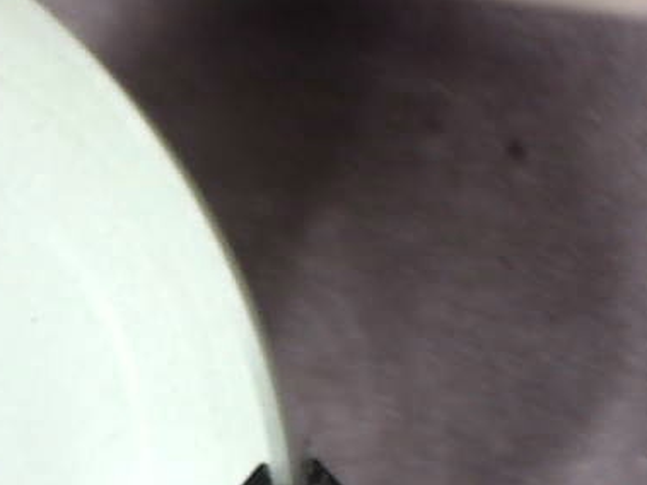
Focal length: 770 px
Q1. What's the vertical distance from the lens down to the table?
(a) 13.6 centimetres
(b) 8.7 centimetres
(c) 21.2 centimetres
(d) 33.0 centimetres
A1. c

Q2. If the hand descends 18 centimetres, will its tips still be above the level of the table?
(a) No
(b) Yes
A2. a

